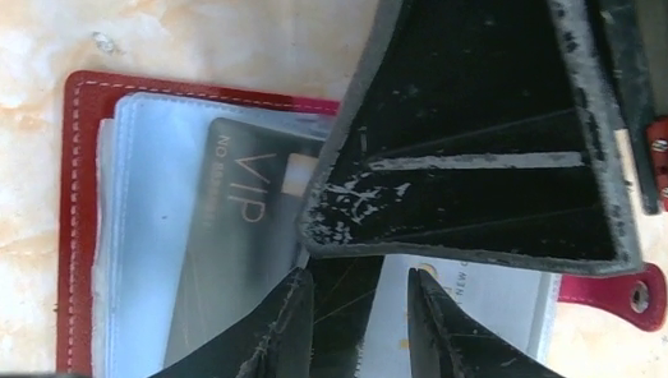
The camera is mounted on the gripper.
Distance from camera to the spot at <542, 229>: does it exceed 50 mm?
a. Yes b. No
a

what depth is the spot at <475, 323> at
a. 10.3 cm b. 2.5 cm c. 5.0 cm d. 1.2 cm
a

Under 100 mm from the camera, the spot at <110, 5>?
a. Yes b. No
b

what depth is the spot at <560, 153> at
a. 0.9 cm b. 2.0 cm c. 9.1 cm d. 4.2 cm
c

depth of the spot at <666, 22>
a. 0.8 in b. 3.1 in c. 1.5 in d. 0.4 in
b

